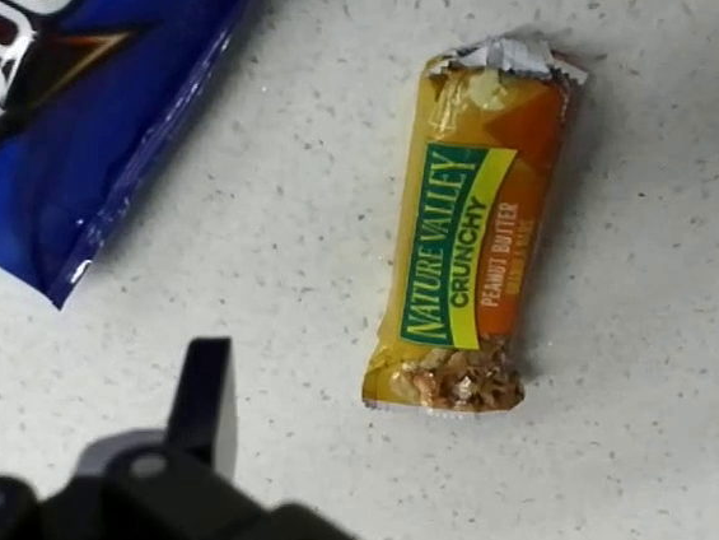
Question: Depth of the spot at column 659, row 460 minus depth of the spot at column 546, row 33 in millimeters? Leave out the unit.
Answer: 86

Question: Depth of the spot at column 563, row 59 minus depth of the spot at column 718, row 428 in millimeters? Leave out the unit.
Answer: -77

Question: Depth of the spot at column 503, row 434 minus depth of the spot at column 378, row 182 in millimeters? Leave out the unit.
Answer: 55

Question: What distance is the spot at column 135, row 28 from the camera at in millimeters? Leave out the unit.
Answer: 237

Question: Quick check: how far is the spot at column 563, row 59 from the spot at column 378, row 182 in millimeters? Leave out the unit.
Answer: 65

